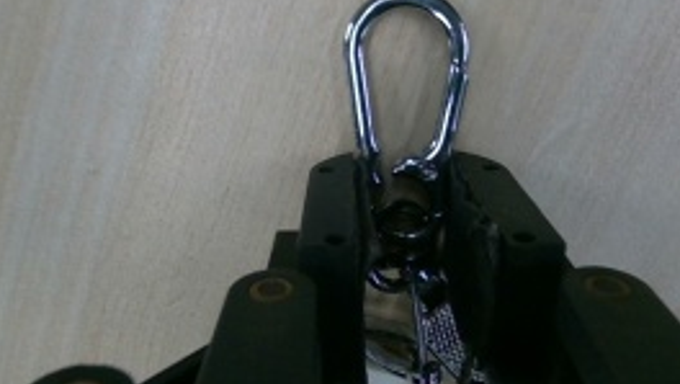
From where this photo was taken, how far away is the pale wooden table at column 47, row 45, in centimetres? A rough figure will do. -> 11 centimetres.
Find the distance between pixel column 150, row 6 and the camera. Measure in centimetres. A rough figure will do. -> 10 centimetres.
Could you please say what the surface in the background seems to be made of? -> Pale wood or wood-effect laminate
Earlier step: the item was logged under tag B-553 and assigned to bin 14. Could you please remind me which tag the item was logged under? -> Tag B-553
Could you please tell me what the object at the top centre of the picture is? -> It is a shiny metal carabiner-style clip.
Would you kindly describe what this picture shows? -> A black robotic gripper is positioned around a shiny metal clip with rings and small attached pieces, above a pale surface with a wood-like grain.
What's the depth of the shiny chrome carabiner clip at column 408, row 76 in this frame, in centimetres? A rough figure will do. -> 10 centimetres.
